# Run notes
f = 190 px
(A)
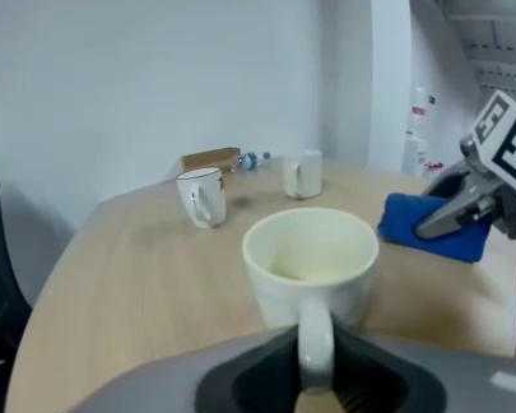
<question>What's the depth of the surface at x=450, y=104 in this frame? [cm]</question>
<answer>198.8</answer>
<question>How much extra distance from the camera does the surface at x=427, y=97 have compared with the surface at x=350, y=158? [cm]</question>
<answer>53.4</answer>
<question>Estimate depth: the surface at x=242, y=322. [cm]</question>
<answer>15.7</answer>
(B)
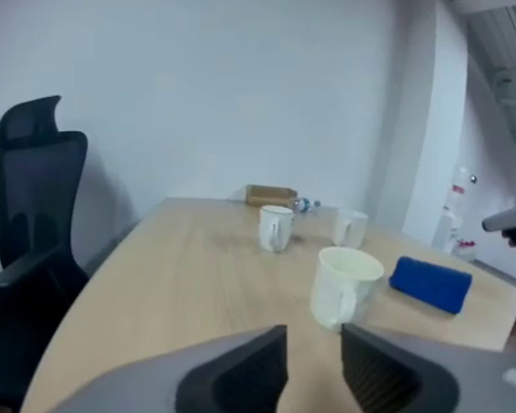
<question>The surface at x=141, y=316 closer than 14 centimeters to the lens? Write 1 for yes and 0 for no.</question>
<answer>0</answer>
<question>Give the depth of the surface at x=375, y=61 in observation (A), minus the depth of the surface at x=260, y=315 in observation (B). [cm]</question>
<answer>58.1</answer>
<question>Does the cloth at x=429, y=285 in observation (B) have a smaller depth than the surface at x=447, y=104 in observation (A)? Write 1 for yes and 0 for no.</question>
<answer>1</answer>
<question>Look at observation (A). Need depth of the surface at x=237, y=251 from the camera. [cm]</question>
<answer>26.3</answer>
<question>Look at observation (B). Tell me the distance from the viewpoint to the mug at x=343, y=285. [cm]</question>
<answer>18.8</answer>
